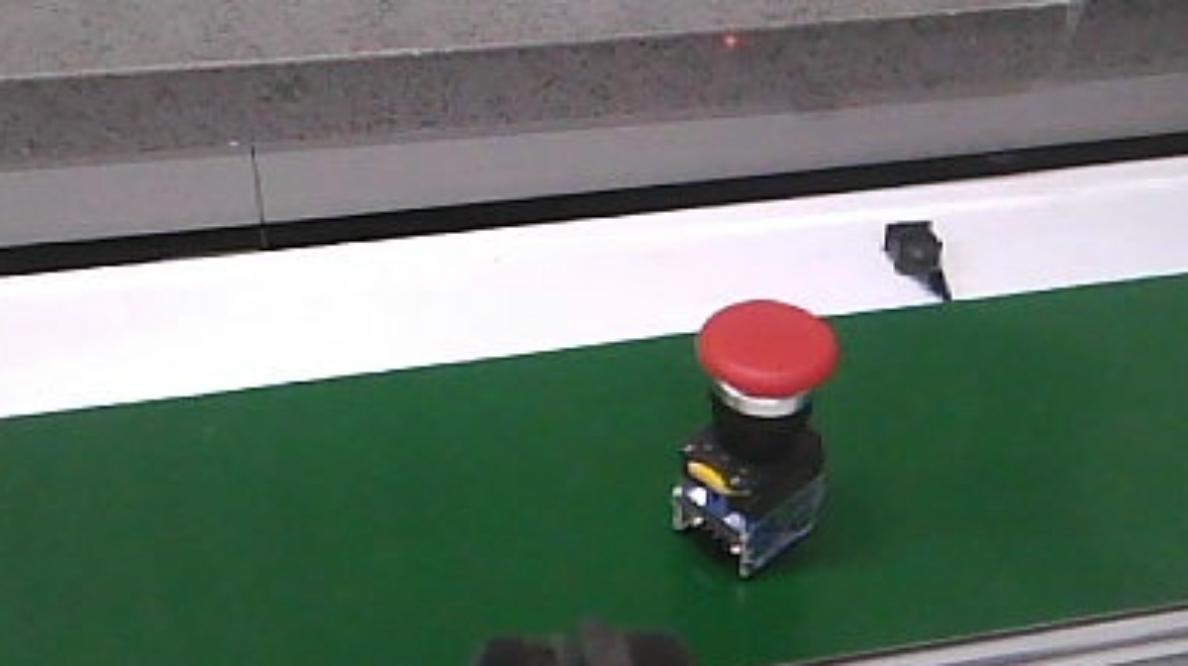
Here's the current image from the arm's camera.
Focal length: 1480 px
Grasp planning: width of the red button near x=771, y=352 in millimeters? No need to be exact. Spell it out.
thirty-seven millimetres
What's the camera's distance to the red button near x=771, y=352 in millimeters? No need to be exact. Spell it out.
three hundred ninety-four millimetres
